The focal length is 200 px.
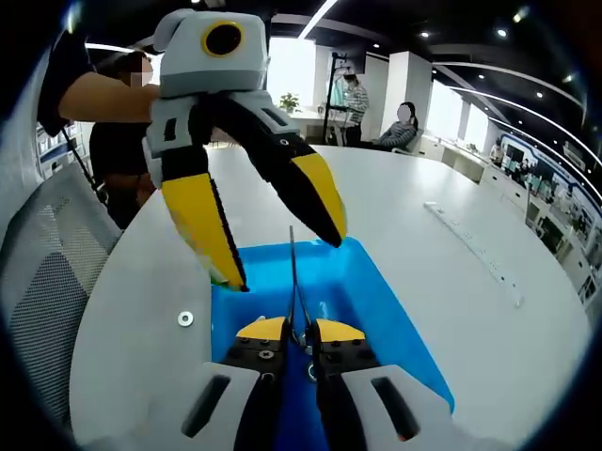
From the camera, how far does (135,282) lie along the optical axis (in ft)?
0.53

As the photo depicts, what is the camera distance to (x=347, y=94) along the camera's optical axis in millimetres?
1555

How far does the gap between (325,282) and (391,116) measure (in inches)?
174.84

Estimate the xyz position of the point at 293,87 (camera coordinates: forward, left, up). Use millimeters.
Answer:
(3114, 171, 2734)

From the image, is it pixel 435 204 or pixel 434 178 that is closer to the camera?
pixel 435 204

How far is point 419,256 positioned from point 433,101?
16.485ft

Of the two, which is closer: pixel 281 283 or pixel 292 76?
pixel 281 283

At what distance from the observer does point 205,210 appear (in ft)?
0.23

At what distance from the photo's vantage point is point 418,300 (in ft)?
0.58

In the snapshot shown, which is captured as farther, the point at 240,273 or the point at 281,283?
the point at 281,283

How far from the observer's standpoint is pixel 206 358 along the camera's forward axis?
4.67 inches

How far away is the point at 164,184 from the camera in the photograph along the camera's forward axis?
2.62 inches

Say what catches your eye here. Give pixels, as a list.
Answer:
- tweezers (293,272)

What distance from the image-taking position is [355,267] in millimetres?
166

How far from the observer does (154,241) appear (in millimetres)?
220

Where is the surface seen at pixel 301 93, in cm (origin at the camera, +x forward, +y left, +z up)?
(320.1, 2.6, 264.6)

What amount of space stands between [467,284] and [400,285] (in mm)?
114

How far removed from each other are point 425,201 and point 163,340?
505mm
